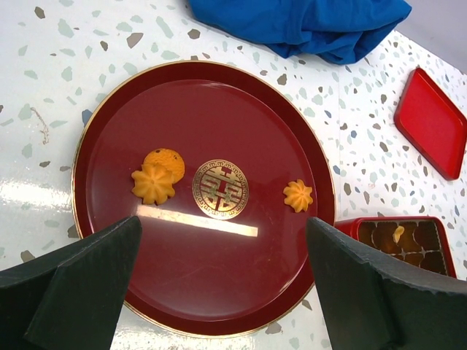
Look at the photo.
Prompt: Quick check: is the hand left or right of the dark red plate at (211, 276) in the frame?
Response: Right

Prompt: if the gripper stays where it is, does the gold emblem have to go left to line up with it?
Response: No

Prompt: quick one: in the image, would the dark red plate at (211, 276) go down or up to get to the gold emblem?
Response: Up

